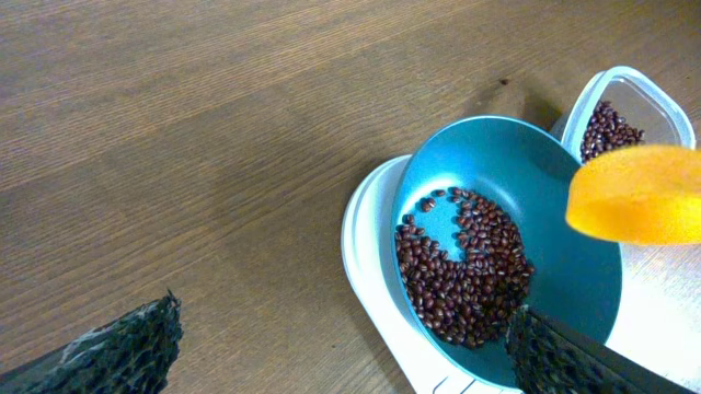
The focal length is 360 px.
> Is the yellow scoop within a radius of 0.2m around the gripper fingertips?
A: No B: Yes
B
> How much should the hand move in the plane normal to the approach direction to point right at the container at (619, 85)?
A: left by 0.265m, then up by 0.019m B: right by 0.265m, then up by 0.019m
B
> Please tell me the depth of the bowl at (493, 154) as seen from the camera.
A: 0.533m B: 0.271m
B
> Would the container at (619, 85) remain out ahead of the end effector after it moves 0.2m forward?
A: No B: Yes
B
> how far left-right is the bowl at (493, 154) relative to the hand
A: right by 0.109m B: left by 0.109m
A
